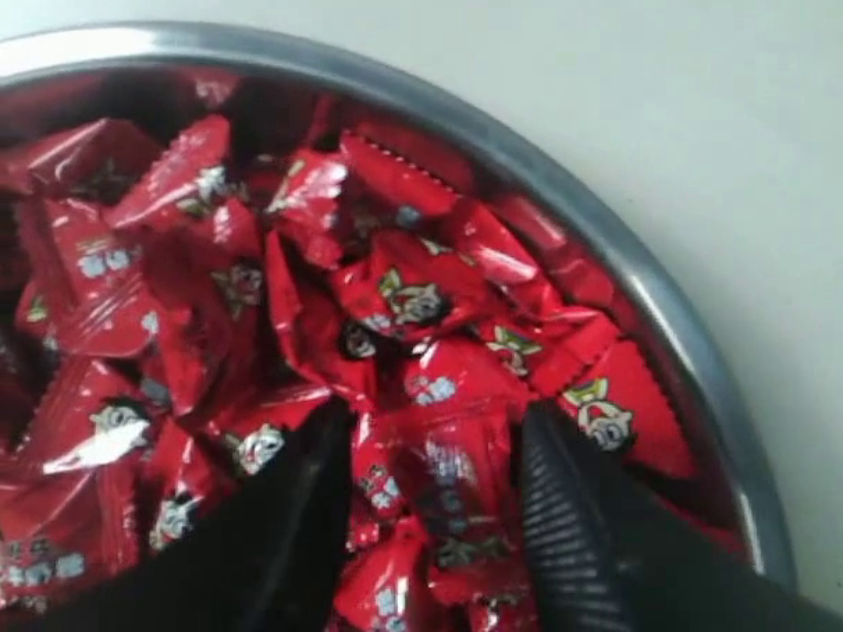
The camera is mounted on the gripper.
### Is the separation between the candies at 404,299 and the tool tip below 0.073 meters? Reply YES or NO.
YES

